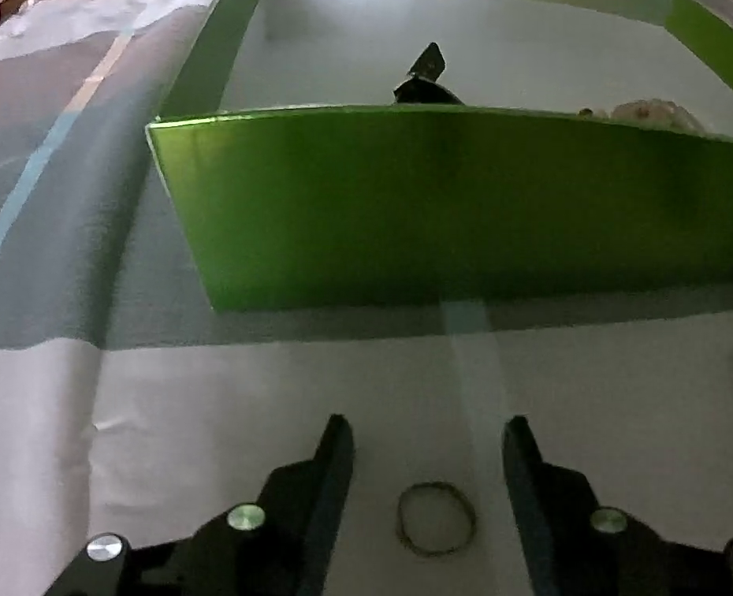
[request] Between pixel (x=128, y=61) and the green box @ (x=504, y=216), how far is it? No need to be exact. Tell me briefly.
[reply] 28 cm or so.
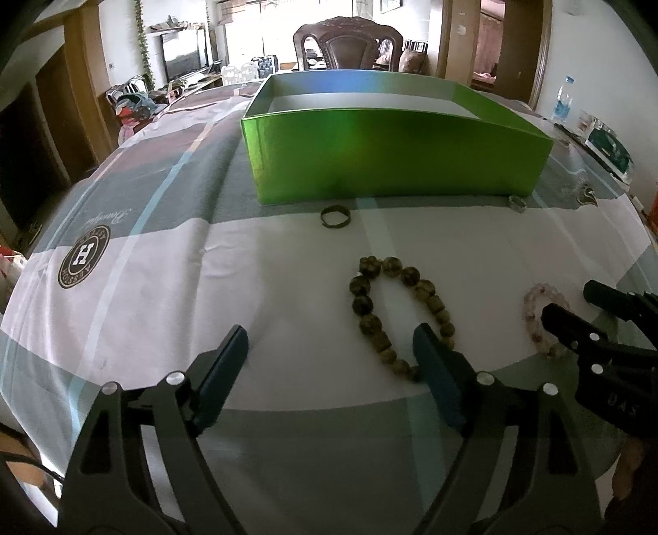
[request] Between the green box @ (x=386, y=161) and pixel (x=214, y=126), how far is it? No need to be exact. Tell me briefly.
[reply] 32 cm or so.
